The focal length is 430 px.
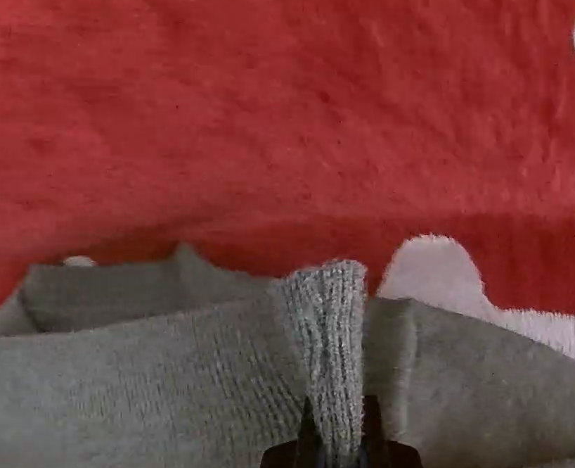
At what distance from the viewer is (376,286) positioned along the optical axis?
0.519 feet

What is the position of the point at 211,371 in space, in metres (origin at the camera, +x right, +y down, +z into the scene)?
(-0.026, 0.044, 0.134)

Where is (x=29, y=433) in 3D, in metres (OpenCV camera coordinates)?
(-0.125, 0.086, 0.159)

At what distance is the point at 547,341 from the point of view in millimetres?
127

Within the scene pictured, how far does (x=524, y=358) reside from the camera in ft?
0.369

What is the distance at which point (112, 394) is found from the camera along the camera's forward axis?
14.7 centimetres

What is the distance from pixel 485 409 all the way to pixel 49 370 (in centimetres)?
16.9

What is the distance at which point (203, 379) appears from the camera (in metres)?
0.134

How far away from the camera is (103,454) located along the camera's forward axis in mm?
146

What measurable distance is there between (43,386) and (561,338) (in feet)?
0.688

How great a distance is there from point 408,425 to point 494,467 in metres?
0.030

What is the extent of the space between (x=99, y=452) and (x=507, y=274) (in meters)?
0.174

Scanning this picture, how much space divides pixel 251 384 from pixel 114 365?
59 millimetres

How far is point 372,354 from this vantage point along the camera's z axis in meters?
0.127

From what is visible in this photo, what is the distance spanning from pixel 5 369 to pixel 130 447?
83mm

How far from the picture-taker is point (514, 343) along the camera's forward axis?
0.116 metres

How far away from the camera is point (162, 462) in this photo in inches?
5.26

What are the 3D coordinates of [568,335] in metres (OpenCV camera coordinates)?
(0.098, 0.033, 0.124)
